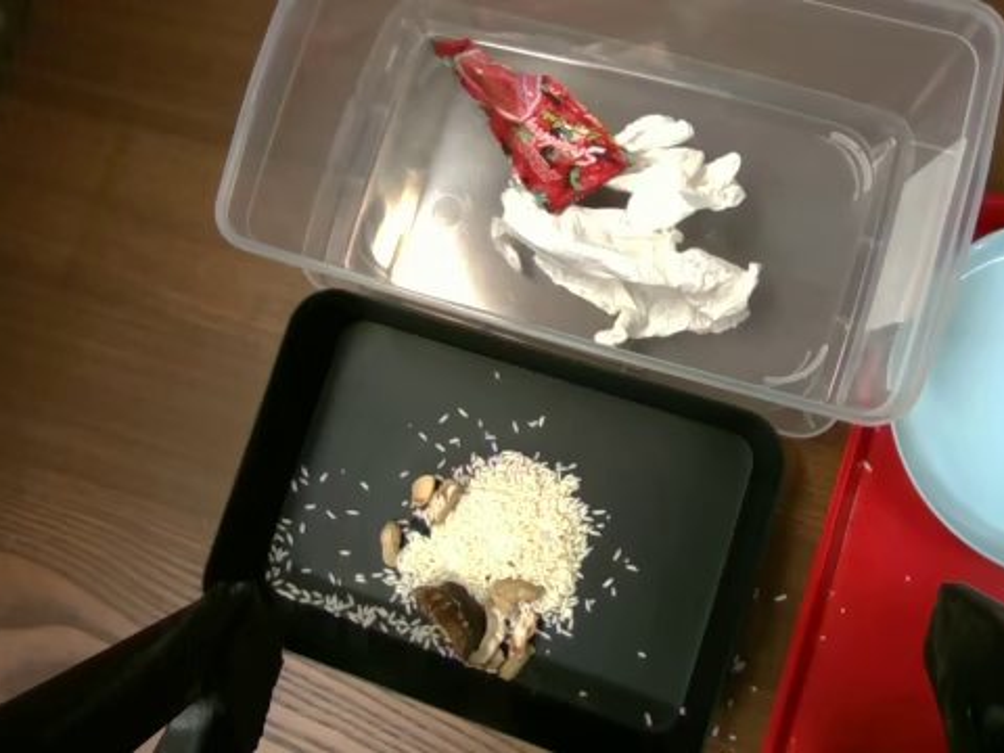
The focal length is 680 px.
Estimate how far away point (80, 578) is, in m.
0.401
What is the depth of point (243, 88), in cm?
42.5
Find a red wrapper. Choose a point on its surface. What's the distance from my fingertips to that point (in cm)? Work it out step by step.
Where the fingertips would meet: pixel (596, 618), depth ~ 9.5 cm
Red wrapper: pixel (567, 157), depth ~ 36.2 cm
Forward = object depth - fingertip depth = 36.2 - 9.5 = 26.7 cm
Right of the fingertips ~ -1.8 cm
Down from the fingertips ~ -15.1 cm
Distance = sqrt(forward**2 + right**2 + down**2) = sqrt(26.7**2 + (-1.8)**2 + (-15.1)**2) = 30.7 cm
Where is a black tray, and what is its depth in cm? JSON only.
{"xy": [674, 457], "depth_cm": 37.2}
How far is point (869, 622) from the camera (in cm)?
35.3
